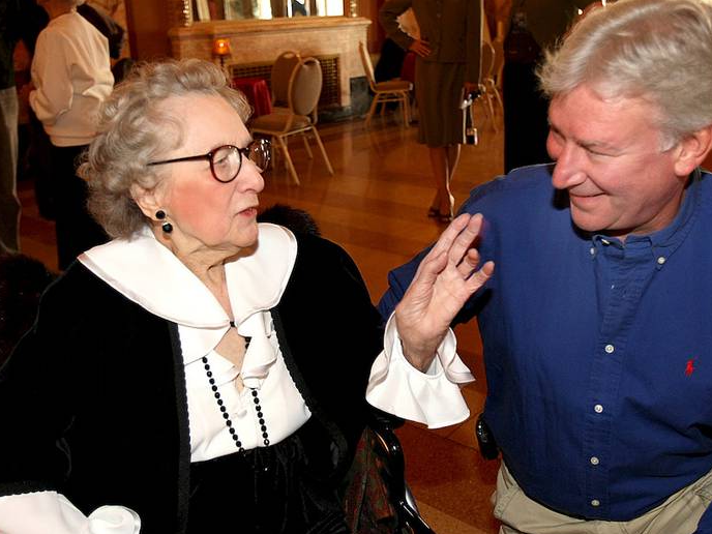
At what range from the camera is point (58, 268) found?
15.3 feet

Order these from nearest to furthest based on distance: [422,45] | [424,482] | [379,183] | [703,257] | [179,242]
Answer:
[703,257] → [179,242] → [424,482] → [422,45] → [379,183]

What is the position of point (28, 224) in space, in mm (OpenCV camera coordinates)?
(-2504, -329, 5863)

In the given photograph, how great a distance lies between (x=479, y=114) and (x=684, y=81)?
10.6 m

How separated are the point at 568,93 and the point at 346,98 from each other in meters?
9.61

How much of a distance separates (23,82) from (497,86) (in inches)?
268

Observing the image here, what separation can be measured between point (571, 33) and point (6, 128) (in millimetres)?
3691

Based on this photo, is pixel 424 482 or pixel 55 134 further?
pixel 55 134

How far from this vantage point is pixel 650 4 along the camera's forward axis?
128cm

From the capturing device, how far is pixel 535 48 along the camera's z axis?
446 centimetres

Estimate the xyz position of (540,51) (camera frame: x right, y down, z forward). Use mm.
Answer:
(1082, -1263, 4426)

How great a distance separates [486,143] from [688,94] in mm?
7782

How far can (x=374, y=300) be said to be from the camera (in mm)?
4133

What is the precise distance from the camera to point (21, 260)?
1645mm

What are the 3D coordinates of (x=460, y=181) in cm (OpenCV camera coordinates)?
(94, -77, 682)

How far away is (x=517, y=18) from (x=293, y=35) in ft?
19.5

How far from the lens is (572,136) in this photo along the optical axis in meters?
1.31

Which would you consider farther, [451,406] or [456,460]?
[456,460]

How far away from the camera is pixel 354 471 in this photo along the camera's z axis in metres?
1.64

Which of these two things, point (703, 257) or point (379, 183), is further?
point (379, 183)

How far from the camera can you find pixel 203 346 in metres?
1.54

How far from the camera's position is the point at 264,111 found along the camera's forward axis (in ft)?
24.5

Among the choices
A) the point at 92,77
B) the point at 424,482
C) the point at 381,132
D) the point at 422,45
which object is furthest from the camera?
the point at 381,132
